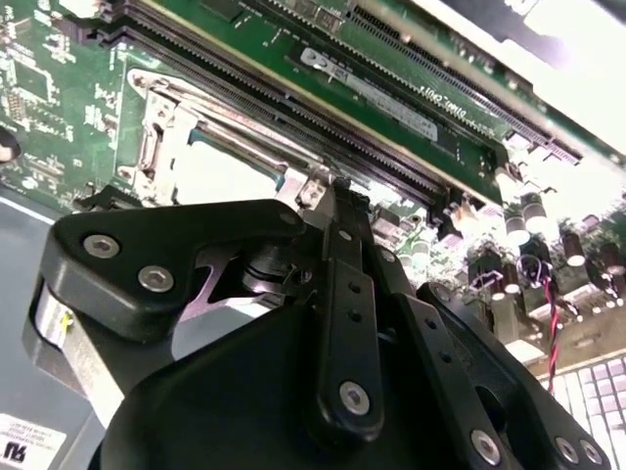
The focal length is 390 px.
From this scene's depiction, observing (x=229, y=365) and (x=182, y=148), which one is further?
(x=182, y=148)

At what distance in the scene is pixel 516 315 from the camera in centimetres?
17.9

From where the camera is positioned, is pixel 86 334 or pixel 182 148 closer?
pixel 86 334

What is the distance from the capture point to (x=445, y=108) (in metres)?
0.130

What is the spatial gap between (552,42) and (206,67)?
0.381 feet

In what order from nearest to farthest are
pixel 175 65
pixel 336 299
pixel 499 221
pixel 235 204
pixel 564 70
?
1. pixel 564 70
2. pixel 336 299
3. pixel 235 204
4. pixel 175 65
5. pixel 499 221

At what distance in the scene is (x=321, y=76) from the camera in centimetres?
10.8

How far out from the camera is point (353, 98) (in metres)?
0.110

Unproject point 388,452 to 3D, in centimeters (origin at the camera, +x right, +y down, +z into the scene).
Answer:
(1.3, 3.6, 6.4)

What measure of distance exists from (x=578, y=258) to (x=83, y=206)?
0.729ft

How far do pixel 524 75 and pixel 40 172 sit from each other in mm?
232

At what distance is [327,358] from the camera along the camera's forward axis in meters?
0.067

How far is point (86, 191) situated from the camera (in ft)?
0.680

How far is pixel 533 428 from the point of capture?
0.081 metres

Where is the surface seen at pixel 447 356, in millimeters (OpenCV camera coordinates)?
(29, 27, 83)

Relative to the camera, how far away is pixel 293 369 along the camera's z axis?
0.071m

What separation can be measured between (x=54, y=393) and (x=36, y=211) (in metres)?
0.105

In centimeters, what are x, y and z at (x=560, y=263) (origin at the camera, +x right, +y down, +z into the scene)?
(11.0, 1.4, 16.9)

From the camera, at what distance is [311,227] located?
12.2cm

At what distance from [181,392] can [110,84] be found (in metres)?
0.142

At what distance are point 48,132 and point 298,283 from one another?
0.512 ft

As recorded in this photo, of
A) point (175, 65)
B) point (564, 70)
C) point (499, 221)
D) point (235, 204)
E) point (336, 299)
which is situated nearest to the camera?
point (564, 70)

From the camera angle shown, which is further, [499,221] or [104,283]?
[499,221]
